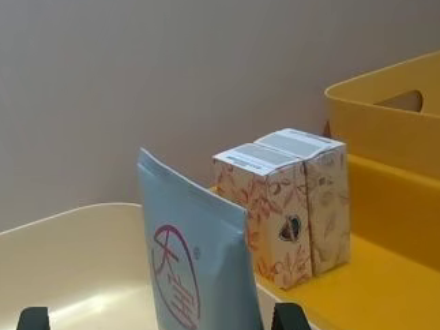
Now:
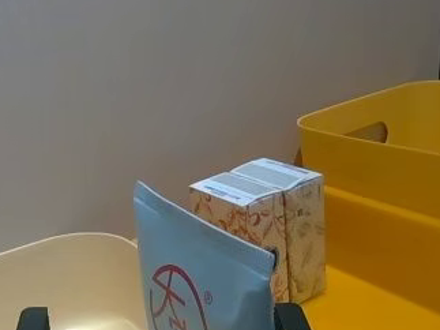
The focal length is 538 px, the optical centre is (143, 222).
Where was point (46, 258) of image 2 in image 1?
[75, 227]
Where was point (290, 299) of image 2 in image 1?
[313, 268]
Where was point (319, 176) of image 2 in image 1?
[342, 145]
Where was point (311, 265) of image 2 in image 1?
[334, 234]
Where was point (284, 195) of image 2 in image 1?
[304, 164]
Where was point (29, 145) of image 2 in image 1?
[56, 119]
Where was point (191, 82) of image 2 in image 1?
[215, 54]
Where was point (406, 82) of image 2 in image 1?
out of view
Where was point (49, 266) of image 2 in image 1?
[78, 235]
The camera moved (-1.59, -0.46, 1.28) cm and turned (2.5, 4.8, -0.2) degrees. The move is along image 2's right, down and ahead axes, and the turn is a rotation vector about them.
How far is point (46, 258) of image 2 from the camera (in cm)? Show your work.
In image 1: (75, 227)
Lens distortion: small
Corrected for the turn = (75, 227) rotated by (-2.5, -4.8, 0.2) degrees = (28, 250)
Disparity in x = 28 - 46 = -18 px
Pixels from centre = 28 - 143 = -115 px
Depth = (focal length × move right - pixels from centre × move ahead) / disparity = (538 × (-1.59) - (-115) × 1.28) / (-18) = (-855.42 - (-147.2)) / (-18) = -708.22 / (-18) = 39.3 cm
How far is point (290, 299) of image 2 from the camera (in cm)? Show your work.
In image 1: (313, 268)
Lens distortion: small
Corrected for the turn = (313, 268) rotated by (-2.5, -4.8, 0.2) degrees = (265, 291)
Disparity in x = 265 - 290 = -25 px
Pixels from centre = 265 - 143 = 122 px
Depth = (focal length × move right - pixels from centre × move ahead) / disparity = (538 × (-1.59) - 122 × 1.28) / (-25) = (-855.42 - 156.16) / (-25) = -1011.58 / (-25) = 40.5 cm
